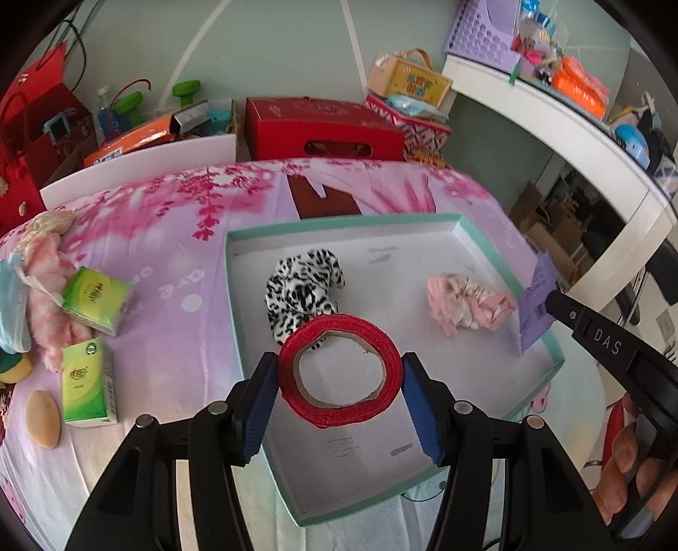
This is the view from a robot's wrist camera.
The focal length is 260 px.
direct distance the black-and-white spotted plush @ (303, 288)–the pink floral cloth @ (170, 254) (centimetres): 15.7
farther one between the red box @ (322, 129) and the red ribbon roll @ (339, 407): red box
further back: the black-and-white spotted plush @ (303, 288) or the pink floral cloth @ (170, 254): pink floral cloth
